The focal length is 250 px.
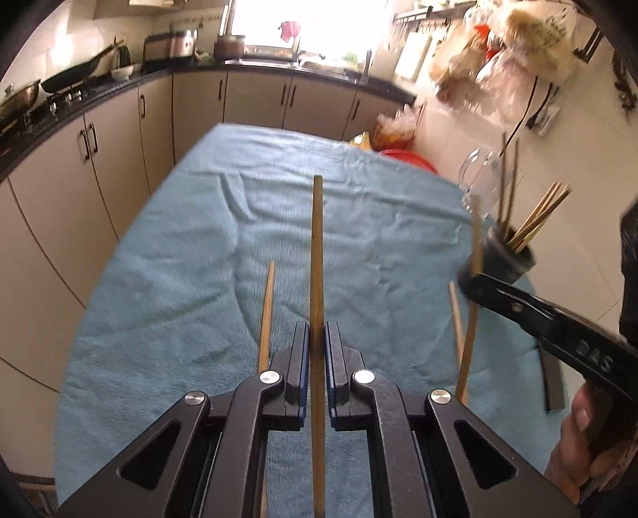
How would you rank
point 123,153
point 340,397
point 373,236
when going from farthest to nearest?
point 123,153
point 373,236
point 340,397

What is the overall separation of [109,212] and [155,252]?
3.283 feet

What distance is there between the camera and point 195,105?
3.640 ft

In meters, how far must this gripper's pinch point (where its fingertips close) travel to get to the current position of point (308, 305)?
0.10

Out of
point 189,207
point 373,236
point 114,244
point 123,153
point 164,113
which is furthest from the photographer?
point 164,113

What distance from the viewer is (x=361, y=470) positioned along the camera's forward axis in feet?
0.46

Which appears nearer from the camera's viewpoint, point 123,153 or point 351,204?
point 351,204

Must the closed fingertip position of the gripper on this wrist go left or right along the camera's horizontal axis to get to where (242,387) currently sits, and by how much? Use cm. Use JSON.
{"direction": "left", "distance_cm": 2.5}

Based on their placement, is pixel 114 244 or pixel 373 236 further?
pixel 114 244

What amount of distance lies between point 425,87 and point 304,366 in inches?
59.72

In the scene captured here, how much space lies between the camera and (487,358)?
237mm

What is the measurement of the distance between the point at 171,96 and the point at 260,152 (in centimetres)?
129.9

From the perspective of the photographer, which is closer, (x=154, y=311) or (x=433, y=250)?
(x=154, y=311)

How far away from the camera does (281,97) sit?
1142 millimetres

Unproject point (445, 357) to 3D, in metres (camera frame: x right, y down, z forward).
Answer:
(0.139, 0.100, 0.226)

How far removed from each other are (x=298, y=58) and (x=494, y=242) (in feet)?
5.49

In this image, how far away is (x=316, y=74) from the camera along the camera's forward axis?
1047 mm

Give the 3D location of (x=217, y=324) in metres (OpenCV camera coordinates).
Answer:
(-0.086, 0.051, 0.193)

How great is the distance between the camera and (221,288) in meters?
0.22

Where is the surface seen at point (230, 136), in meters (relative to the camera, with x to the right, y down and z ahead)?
(-0.175, -0.260, 0.424)

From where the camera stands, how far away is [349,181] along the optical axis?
1.325ft

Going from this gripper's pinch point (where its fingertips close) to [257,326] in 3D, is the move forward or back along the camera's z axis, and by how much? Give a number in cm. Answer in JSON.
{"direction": "forward", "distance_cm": 7.2}

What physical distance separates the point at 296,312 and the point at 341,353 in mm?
132

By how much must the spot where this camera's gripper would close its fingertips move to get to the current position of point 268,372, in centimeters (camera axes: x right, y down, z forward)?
(-1.7, 0.4, -4.9)

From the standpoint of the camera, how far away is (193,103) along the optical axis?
43.13 inches

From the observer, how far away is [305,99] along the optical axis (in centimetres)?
116.2

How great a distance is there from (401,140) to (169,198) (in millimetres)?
1211
